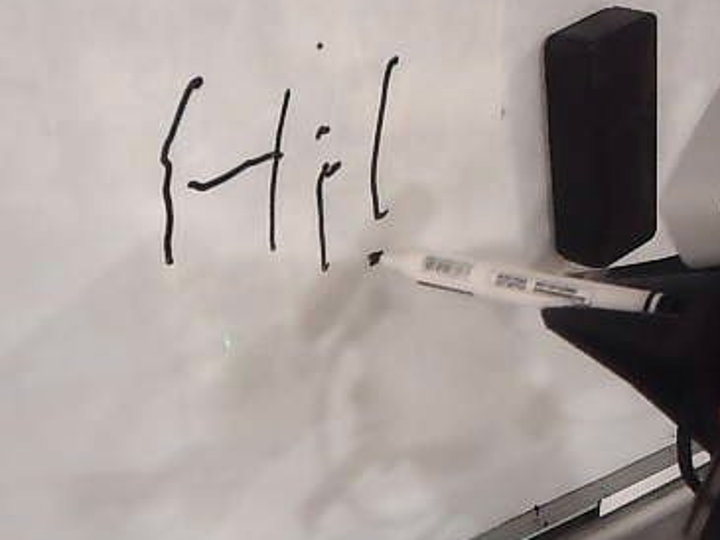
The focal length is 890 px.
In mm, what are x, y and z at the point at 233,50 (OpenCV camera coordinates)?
(-46, -81, 329)

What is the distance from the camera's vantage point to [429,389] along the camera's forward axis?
1.518ft

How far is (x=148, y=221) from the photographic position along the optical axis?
0.332 m

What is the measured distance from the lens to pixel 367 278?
40.9 cm

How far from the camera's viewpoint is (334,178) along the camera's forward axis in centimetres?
37.7

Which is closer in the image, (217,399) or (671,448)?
(217,399)

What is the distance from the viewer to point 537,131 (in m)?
0.443

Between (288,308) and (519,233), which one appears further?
(519,233)

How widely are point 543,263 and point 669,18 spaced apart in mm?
140

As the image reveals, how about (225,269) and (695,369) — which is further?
(225,269)

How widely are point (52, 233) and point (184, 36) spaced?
0.273 feet

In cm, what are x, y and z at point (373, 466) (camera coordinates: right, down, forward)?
(0.7, 10.2, 46.0)

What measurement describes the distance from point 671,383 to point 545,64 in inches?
7.18

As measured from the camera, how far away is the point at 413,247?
0.420 metres

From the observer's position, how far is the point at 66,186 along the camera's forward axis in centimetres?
30.8

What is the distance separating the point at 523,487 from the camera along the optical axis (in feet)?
1.807

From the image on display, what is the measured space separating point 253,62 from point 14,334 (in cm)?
13.2
